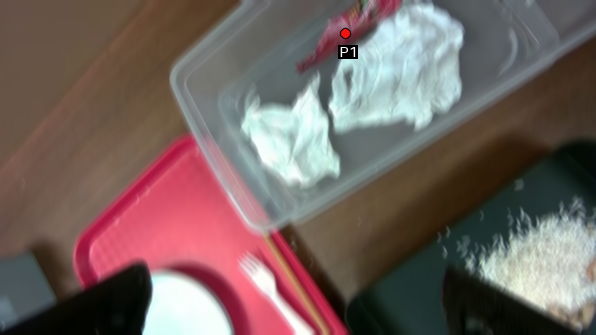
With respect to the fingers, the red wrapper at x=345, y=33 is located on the right.
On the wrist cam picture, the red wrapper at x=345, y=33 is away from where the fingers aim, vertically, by 0.067 meters up.
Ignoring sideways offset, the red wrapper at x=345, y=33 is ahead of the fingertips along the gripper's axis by 0.274 meters.
